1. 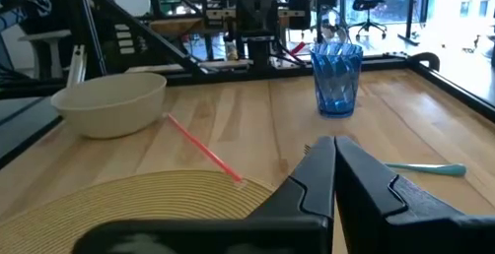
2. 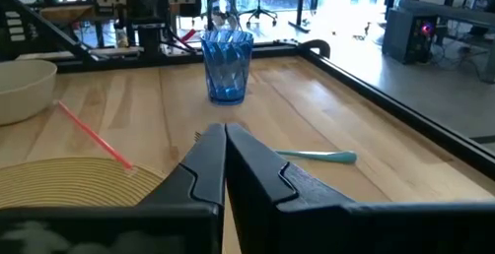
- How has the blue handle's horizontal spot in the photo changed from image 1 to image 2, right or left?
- Left
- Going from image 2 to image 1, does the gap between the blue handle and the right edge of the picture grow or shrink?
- Shrink
